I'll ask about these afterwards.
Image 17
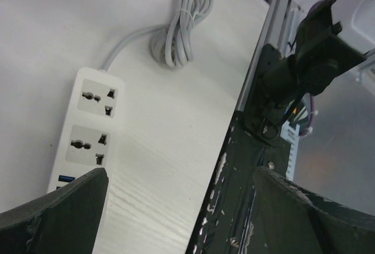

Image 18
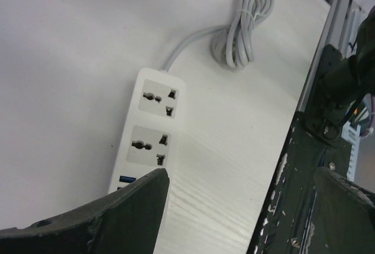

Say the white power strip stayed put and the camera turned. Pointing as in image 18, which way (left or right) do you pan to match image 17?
right
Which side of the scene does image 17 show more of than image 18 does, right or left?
right
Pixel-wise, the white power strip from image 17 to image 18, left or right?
right
